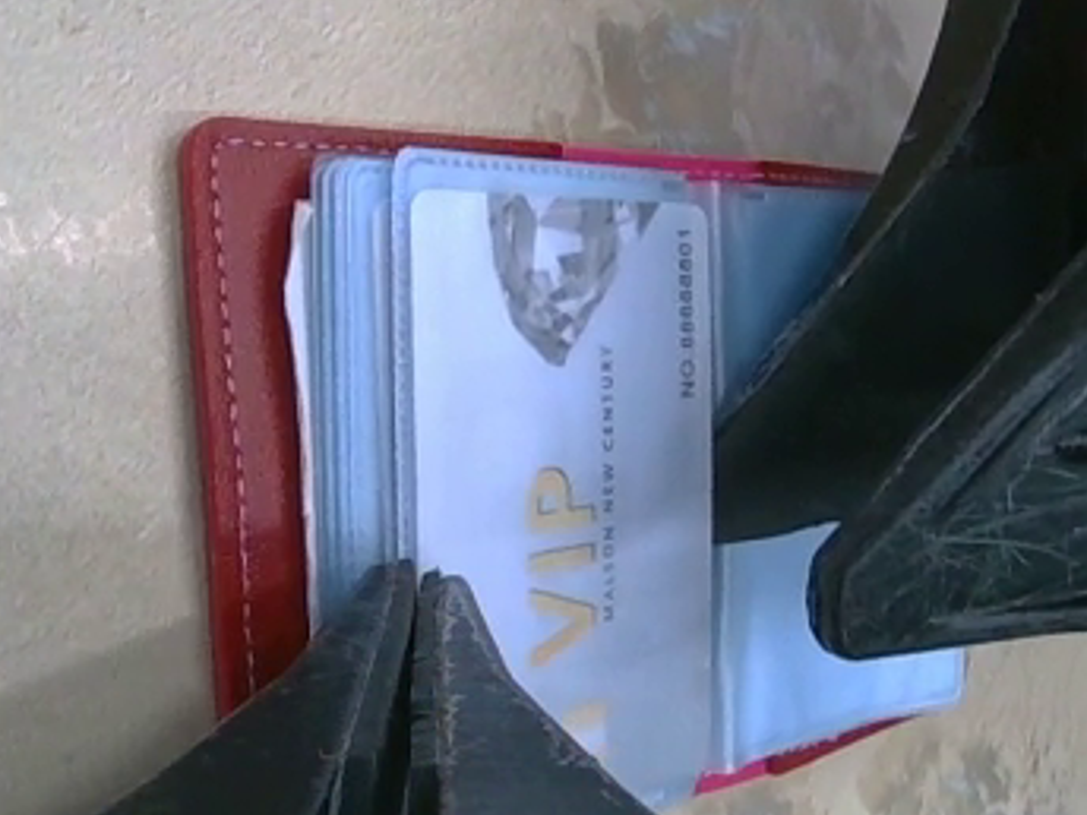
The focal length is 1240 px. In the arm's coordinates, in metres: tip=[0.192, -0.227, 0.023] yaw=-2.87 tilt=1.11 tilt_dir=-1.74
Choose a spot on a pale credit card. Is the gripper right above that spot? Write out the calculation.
Pale credit card: at (564, 355)
Where the gripper would land: (348, 597)
Error right in the image ~ 0.023 m
Error up in the image ~ 0.032 m
Image right, in the arm's axes = (cos(yaw), sin(yaw)) = (cos(-2.87), sin(-2.87)) = (-0.963, -0.268)
Image up, in the arm's axes = (-sin(yaw), cos(yaw)) = (0.268, -0.963)
Move = error right * image right + error up * image up = 0.023 * (-0.963, -0.268) + 0.032 * (0.268, -0.963) = (-0.014, -0.037) m
Target = tip + move = (0.192, -0.227) + (-0.014, -0.037) = (0.178, -0.264) m
Distance to move = sqrt((-0.014)**2 + (-0.037)**2) = 0.040 m
Lined up (within 0.02 m)? 0.040 >= 0.02, so no
